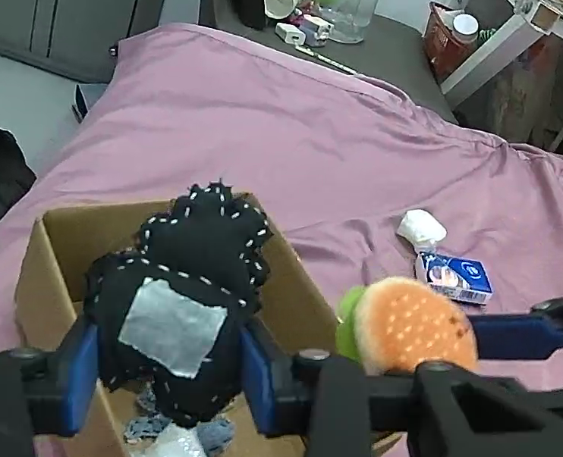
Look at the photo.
Between the spot at pixel 253,80 and the spot at pixel 272,253, the one that comes first in depth is the spot at pixel 272,253.
Between the spot at pixel 160,97 and the spot at pixel 112,5, the one that comes first in depth is the spot at pixel 160,97.
Between the spot at pixel 366,66 and the spot at pixel 4,97, the one that comes first in depth is the spot at pixel 366,66.
Measured from the camera, the spot at pixel 482,192 is 689 mm away.
